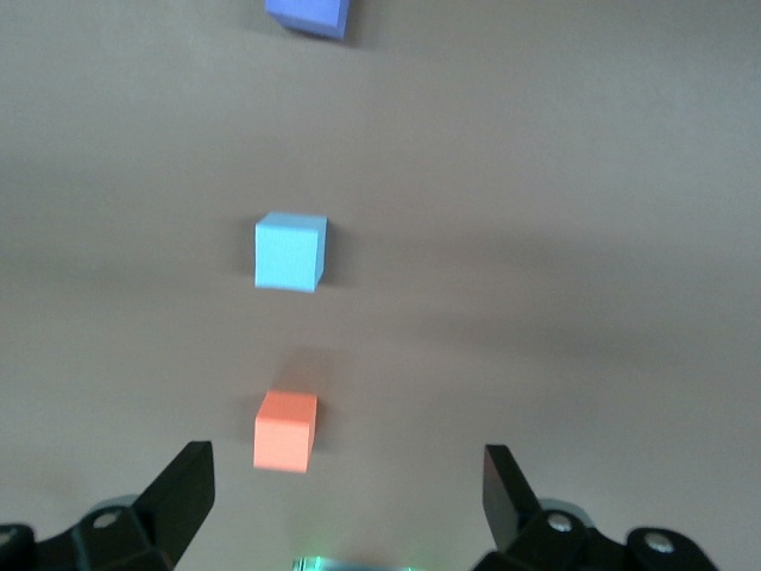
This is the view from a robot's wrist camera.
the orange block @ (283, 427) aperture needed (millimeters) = 67
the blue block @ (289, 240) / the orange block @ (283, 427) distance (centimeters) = 21.3
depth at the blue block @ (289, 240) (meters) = 0.427
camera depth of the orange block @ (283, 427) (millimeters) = 505
